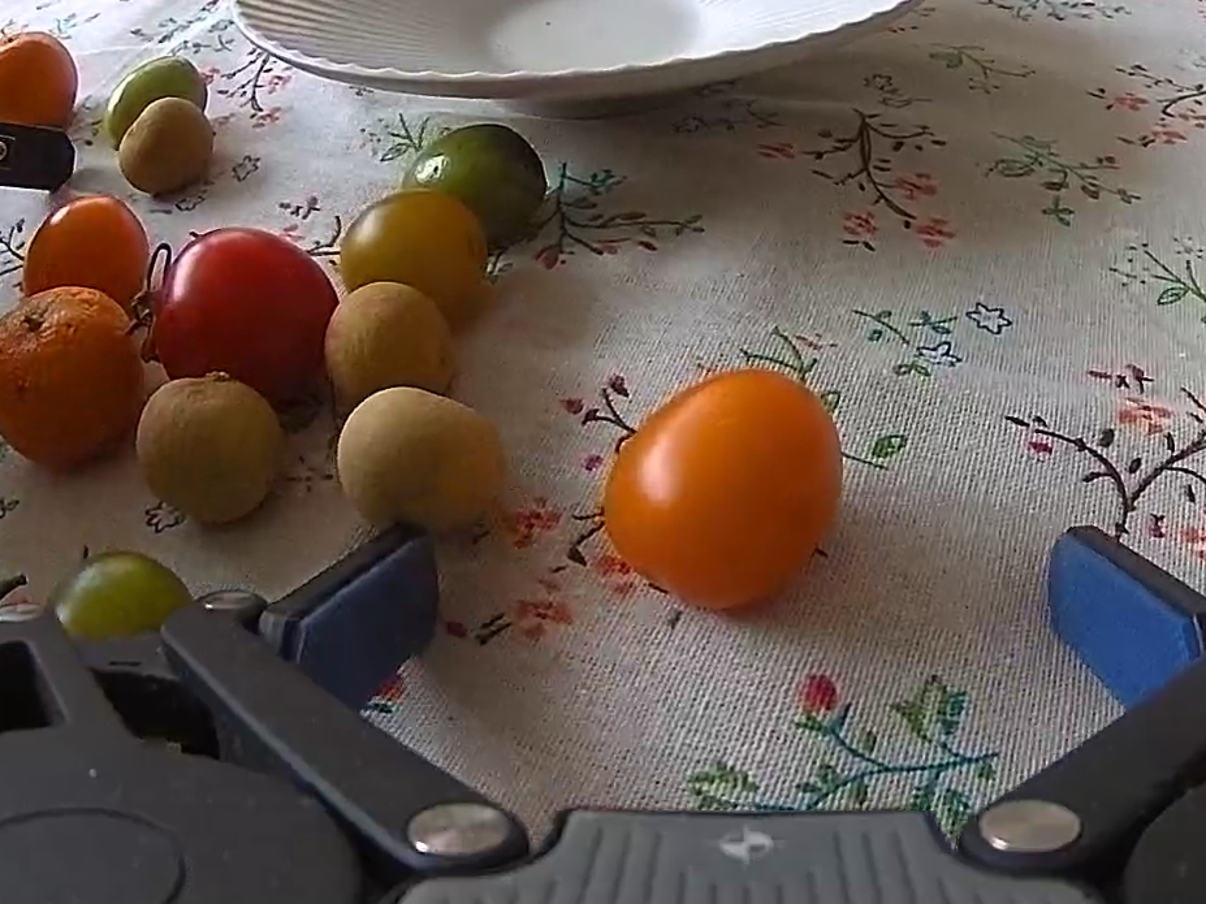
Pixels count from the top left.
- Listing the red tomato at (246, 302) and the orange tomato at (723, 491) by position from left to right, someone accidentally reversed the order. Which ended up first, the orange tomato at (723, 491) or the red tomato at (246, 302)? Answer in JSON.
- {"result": "the orange tomato"}
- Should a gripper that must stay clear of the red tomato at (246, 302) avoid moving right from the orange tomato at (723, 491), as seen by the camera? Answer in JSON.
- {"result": "no"}
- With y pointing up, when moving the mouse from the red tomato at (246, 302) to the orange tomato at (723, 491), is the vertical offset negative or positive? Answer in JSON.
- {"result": "negative"}
